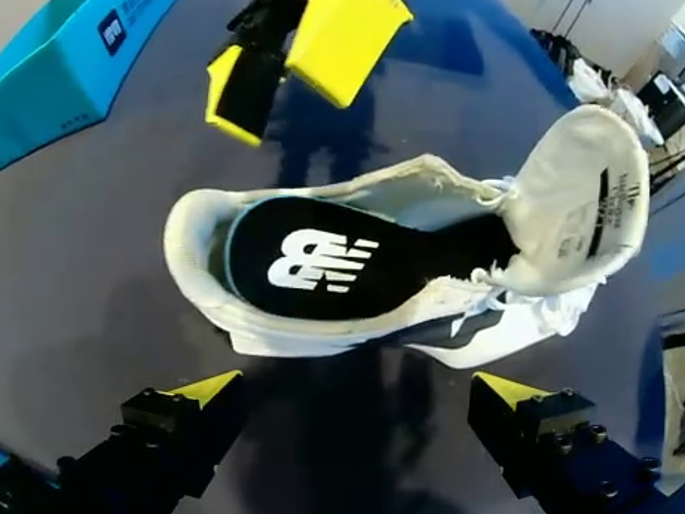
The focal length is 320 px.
Input: Who is nearer to the camera, the point at [611, 202] or the white shoe near [274, 326]?
Output: the point at [611, 202]
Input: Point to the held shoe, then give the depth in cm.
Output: no held shoe in this image
Input: Where in the image can you see the tongue?
Output: [586, 207]
Input: Locate the black insole with one point.
Output: [318, 259]
Input: Say which is nearer to the lens: the point at [287, 372] or the point at [314, 294].
Output: the point at [314, 294]
Input: Depth ordering question: the point at [128, 364] in front of the point at [431, 168] relative to the camera? Reply YES or NO.
Output: NO
